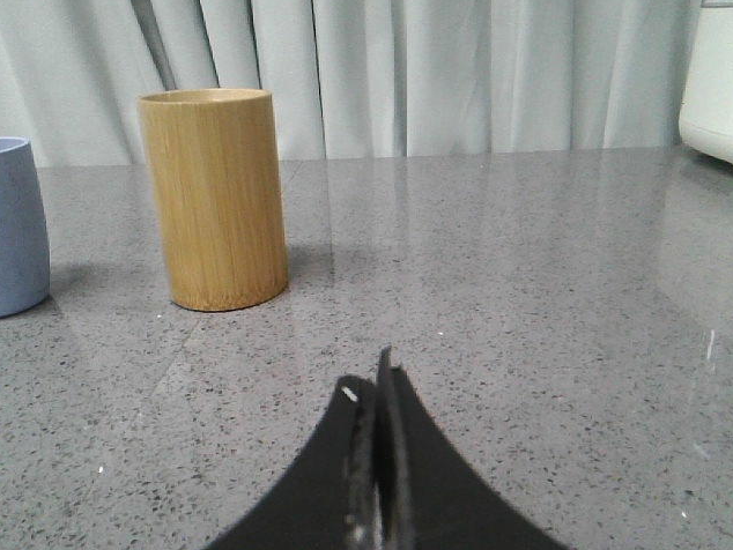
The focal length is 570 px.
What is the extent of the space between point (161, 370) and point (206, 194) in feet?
0.336

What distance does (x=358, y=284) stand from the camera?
0.394m

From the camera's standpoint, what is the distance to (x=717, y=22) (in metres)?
0.568

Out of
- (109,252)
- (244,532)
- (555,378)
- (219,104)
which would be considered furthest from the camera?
(109,252)

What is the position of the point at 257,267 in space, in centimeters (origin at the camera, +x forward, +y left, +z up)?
(36.3, 7.0, 0.5)

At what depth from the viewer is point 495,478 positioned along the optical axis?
22.5 centimetres

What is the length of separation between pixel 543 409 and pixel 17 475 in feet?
0.746

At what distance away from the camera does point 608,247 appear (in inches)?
17.18

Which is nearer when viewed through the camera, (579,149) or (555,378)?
(555,378)

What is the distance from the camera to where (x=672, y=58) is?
2.239ft

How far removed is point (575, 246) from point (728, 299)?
0.115 m

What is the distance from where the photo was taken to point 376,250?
1.486 ft

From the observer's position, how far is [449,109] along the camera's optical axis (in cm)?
73.1

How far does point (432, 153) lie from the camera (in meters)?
0.755

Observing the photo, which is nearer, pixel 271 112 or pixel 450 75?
pixel 271 112

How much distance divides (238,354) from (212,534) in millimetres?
122

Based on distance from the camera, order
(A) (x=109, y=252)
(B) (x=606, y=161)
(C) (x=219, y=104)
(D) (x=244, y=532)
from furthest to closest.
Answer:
(B) (x=606, y=161)
(A) (x=109, y=252)
(C) (x=219, y=104)
(D) (x=244, y=532)

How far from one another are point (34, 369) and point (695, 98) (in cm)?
66.0

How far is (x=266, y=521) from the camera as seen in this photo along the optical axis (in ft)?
0.221

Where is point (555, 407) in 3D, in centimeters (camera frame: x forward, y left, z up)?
(26.4, -8.6, -6.0)

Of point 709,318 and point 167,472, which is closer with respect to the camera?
point 167,472

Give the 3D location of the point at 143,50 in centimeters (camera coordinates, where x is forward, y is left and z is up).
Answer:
(69.5, 27.3, 27.6)

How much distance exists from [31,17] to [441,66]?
1.659 feet
